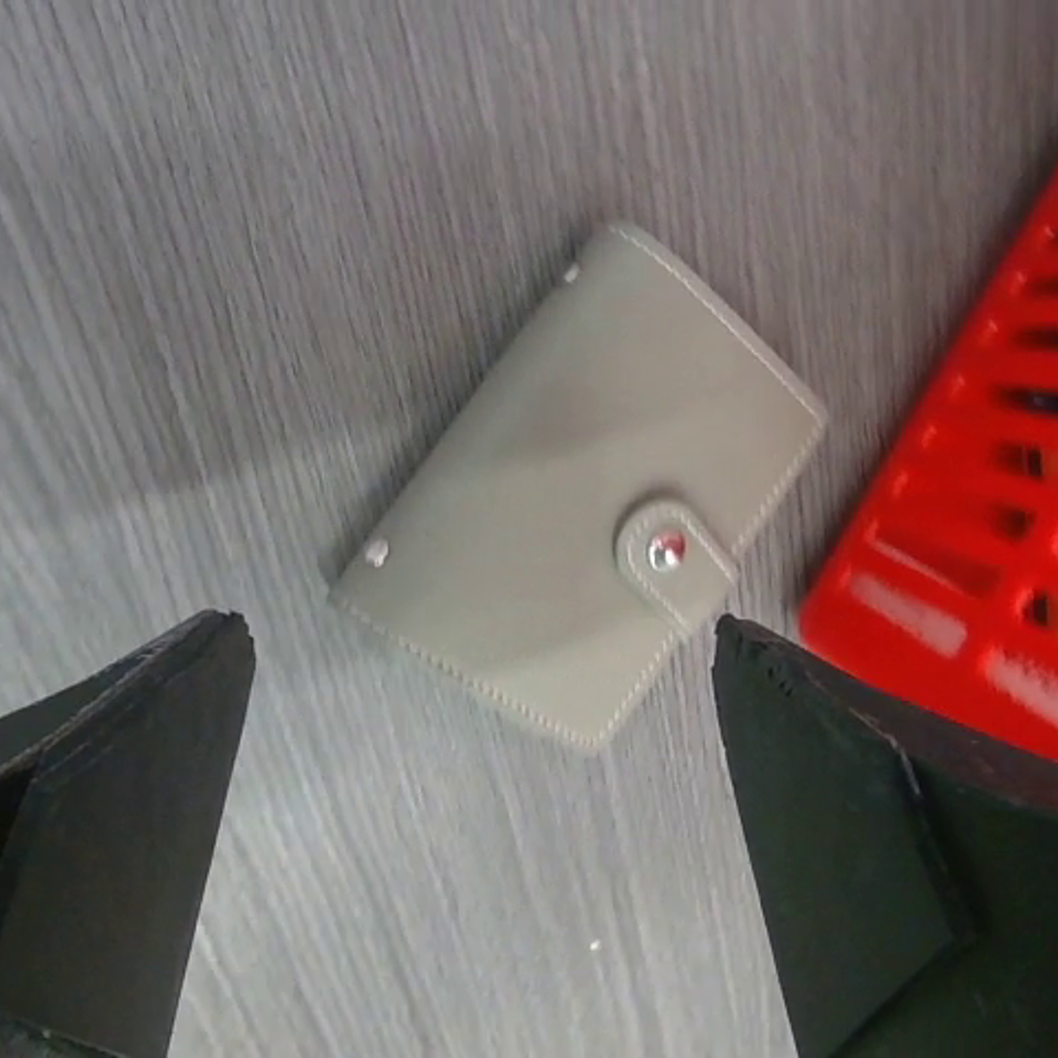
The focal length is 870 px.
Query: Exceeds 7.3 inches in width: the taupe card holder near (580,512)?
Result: No.
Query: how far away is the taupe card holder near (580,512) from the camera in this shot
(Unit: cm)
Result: 19.6 centimeters or so.
